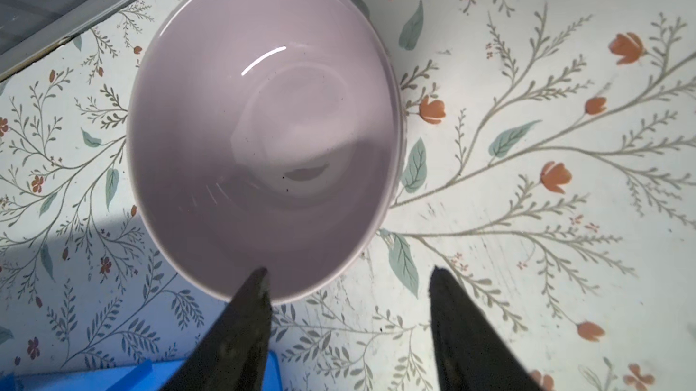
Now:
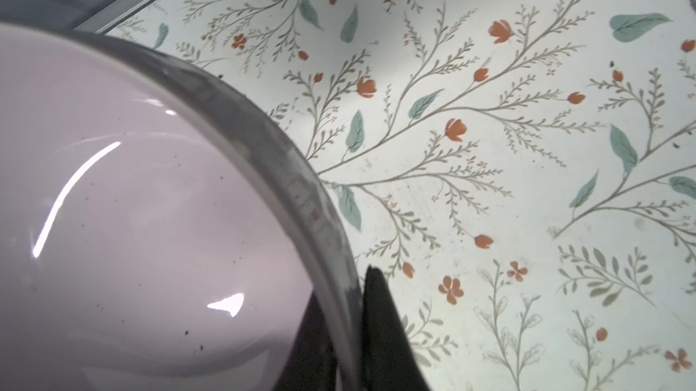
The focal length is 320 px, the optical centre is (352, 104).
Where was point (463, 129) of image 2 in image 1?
[566, 177]
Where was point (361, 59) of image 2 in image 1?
[427, 73]
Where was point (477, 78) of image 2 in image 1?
[590, 110]
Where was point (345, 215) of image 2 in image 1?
[398, 272]
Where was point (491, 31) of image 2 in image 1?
[613, 47]
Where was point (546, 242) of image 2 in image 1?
[685, 345]
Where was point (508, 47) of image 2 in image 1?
[637, 70]
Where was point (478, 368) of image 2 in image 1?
out of view
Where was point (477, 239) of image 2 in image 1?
[581, 326]
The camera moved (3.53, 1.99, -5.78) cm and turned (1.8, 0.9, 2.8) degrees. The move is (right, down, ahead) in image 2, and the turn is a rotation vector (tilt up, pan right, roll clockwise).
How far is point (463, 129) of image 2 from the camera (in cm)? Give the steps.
Same point in image 1: (566, 177)
Lens distortion: small
Corrected for the turn = (566, 177) rotated by (-1.8, -0.9, -2.8) degrees = (564, 176)
Disparity in x = 564 - 463 = 101 px
Pixels from centre = 564 - 352 = 212 px
Depth = (focal length · move right - pixels from centre · move ahead) / disparity = (320 · 3.53 - 212 · (-5.78)) / 101 = (1129.6 - (-1225.36)) / 101 = 2354.96 / 101 = 23.3 cm
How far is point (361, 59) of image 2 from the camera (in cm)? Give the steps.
Same point in image 1: (427, 73)
Lens distortion: small
Corrected for the turn = (427, 73) rotated by (-1.8, -0.9, -2.8) degrees = (420, 80)
Disparity in x = 420 - 361 = 59 px
Pixels from centre = 420 - 352 = 68 px
Depth = (focal length · move right - pixels from centre · move ahead) / disparity = (320 · 3.53 - 68 · (-5.78)) / 59 = (1129.6 - (-393.04)) / 59 = 1522.64 / 59 = 25.8 cm
